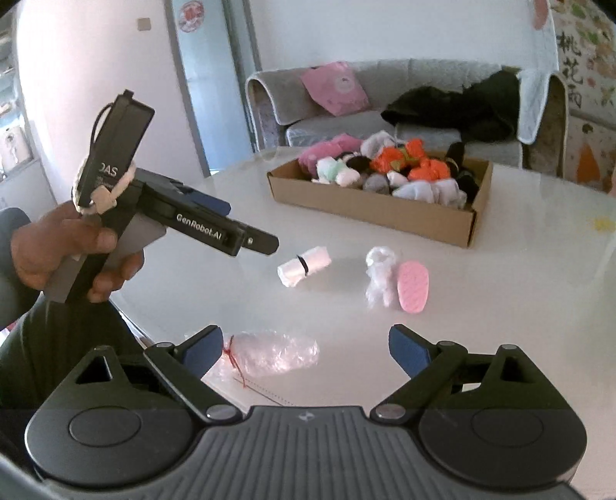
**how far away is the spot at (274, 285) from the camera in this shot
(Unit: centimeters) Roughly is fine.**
30

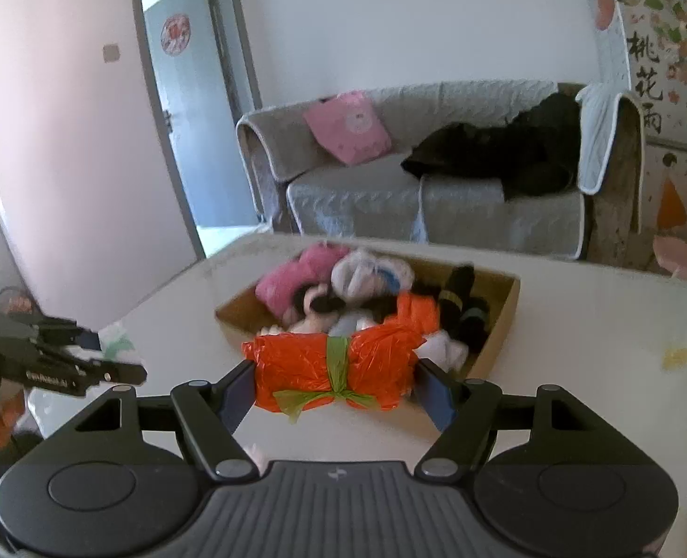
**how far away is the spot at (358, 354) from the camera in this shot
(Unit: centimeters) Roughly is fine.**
13

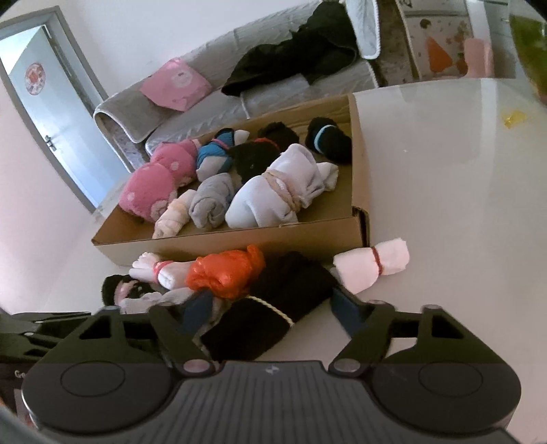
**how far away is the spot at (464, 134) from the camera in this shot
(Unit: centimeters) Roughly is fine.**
22

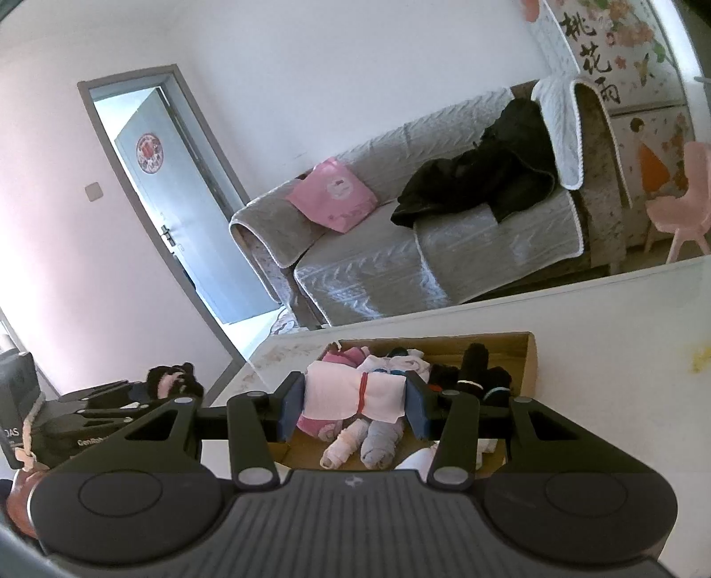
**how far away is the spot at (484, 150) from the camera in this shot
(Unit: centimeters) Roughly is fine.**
104

